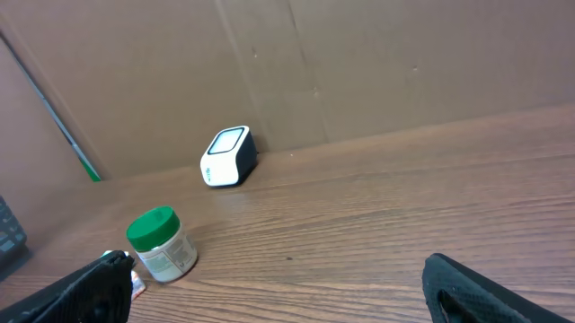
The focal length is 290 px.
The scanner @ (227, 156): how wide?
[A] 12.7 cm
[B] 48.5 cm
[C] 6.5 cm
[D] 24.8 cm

[A] 12.7 cm

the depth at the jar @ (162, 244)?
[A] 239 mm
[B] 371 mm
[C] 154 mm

[B] 371 mm

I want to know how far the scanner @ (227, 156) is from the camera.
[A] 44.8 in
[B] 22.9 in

[B] 22.9 in

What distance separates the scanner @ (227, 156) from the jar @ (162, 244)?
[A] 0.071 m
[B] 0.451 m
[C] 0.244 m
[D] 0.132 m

[C] 0.244 m

